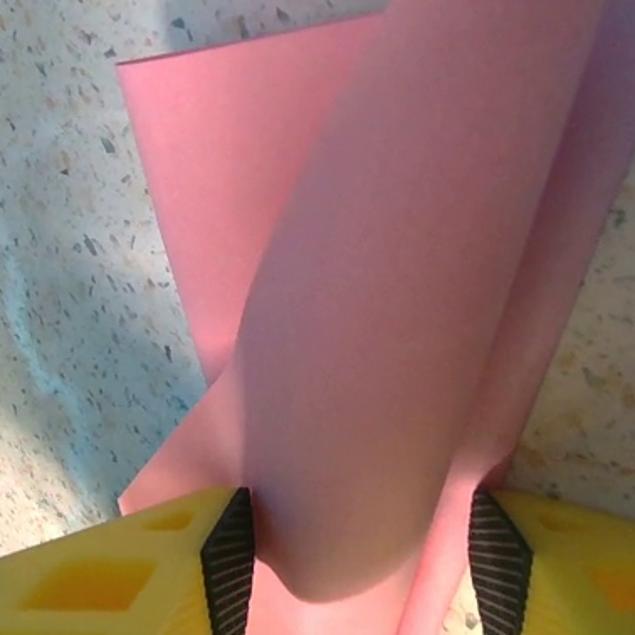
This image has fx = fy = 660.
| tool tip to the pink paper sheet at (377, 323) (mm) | 34 |
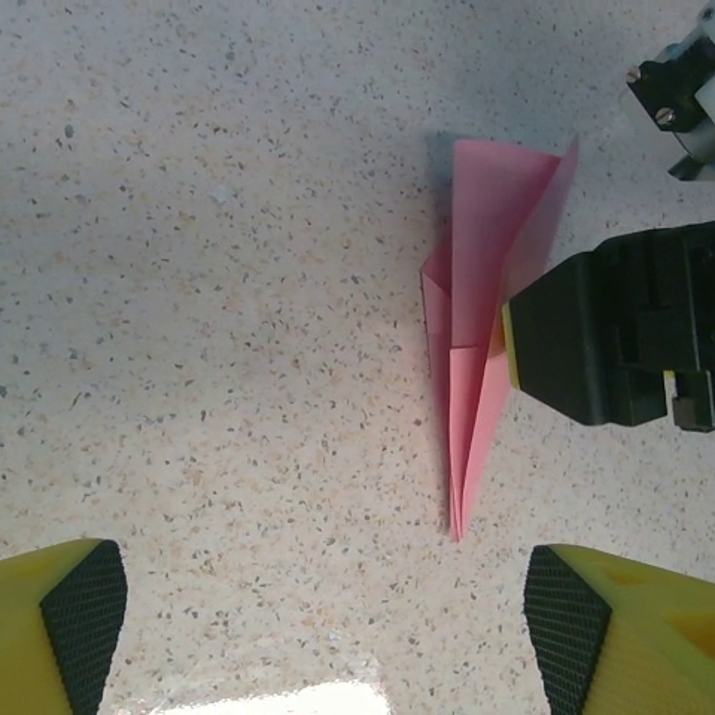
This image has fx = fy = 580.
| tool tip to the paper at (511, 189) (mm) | 279 |
